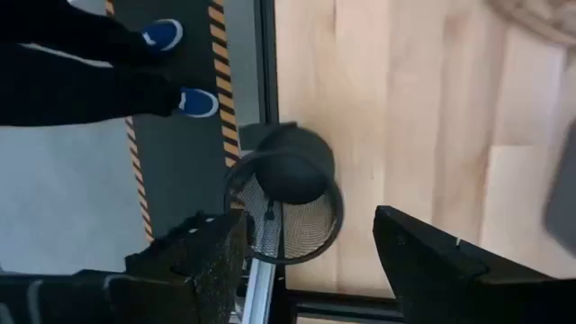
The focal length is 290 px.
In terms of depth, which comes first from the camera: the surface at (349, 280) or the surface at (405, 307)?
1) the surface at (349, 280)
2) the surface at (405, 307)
2
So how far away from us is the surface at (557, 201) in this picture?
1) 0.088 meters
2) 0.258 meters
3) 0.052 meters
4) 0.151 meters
2
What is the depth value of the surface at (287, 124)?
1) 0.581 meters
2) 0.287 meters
2
